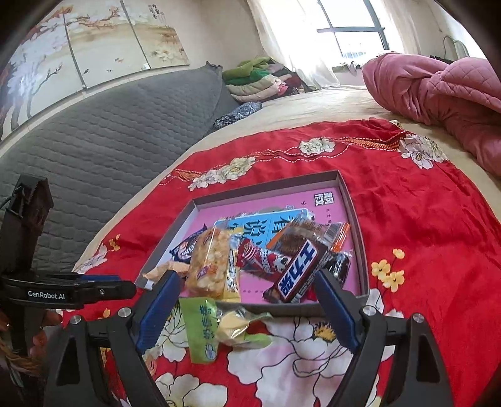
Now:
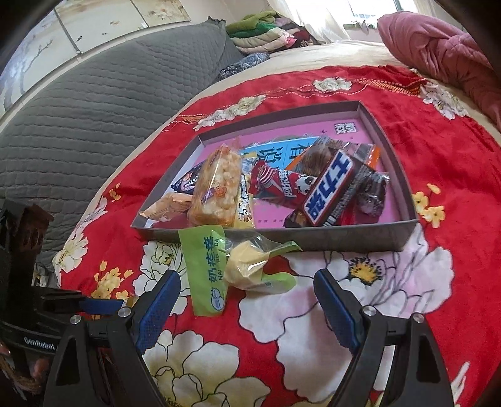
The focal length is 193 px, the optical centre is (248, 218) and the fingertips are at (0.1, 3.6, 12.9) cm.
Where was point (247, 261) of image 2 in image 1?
[233, 327]
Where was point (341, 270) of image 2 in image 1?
[306, 332]
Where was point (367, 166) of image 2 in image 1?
[330, 251]
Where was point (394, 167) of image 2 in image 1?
[359, 243]
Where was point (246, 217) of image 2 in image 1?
[233, 288]
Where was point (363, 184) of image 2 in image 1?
[326, 266]
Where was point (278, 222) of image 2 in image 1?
[259, 293]
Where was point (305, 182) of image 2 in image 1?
[280, 262]
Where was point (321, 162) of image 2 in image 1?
[296, 241]
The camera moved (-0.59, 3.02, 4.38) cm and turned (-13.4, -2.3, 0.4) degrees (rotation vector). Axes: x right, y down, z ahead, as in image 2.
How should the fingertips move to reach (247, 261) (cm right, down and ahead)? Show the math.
Same point in image 1: (233, 327)
Lens distortion: too large to triangulate
Estimated depth ≈ 12.4 cm
Right of the camera = (x − centre x) × depth / focal length = (247 − 248) × 12.4 / 193 = -0.1 cm
Down from the camera = (y − centre y) × depth / focal length = (261 − 218) × 12.4 / 193 = 2.8 cm
From the fingertips = (right, down, depth) − fingertips = (-0.1, 2.8, 12.4) − (0.1, 3.6, 12.9) = (-0.2, -0.8, -0.5) cm
Between the fingers? yes
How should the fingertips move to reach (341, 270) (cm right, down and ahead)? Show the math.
Same point in image 1: (306, 332)
Lens distortion: significant, but it mostly cancels in the depth
With the camera's turn undone = (306, 332) rotated by (13.4, 2.3, -0.4) degrees = (309, 278)
Disparity in x = 309 − 341 = -32 px
Pixels from centre = 309 − 248 = 61 px
Depth = (focal length × move right − pixels from centre × move ahead) / disparity = (193 × (-0.59) − 61 × 4.38) / (-32) = (-113.87 − 267.18) / (-32) = -381.05 / (-32) = 11.9 cm
Right of the camera ≈ 6.4 cm
Down from the camera ≈ 3.6 cm
From the fingertips = (right, down, depth) − fingertips = (6.4, 3.6, 11.9) − (0.1, 3.6, 12.9) = (6.3, 0.0, -1.0) cm
Between the fingers? no
